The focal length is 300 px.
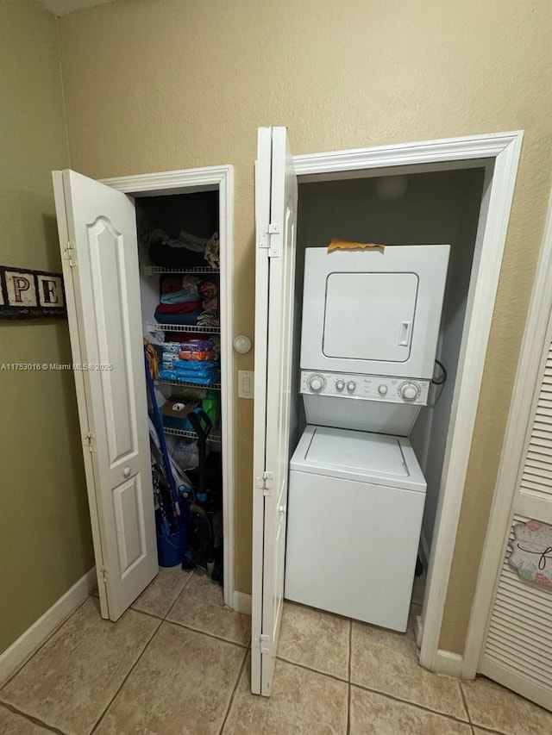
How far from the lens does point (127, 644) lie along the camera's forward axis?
1383 mm

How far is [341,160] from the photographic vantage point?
106cm

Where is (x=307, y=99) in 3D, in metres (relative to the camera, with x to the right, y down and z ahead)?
(0.11, -0.95, 1.06)

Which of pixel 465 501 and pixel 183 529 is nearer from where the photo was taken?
pixel 465 501

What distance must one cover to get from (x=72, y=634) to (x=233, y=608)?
0.76 meters

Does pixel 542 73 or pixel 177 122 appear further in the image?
pixel 177 122

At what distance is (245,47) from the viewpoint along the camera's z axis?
108 cm

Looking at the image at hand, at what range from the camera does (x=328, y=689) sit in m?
1.23

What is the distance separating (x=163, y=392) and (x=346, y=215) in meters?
1.64

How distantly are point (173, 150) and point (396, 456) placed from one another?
1.69 m

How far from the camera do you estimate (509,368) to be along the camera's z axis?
1056 millimetres

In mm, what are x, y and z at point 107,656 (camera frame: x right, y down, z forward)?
(-755, 1293, 1330)

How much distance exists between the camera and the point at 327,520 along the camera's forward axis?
1.41 meters

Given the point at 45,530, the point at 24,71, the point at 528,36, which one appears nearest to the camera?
the point at 528,36

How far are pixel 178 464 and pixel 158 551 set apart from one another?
51 cm

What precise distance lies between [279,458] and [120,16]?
1.82 m

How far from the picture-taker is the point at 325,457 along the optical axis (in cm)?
144

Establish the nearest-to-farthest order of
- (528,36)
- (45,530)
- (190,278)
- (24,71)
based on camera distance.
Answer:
1. (528,36)
2. (24,71)
3. (45,530)
4. (190,278)

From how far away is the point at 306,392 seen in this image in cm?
146

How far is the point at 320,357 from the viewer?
1396 mm

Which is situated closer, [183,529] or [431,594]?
[431,594]

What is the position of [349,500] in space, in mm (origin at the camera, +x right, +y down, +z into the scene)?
(337, 608, 1359)

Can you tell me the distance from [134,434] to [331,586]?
123 centimetres
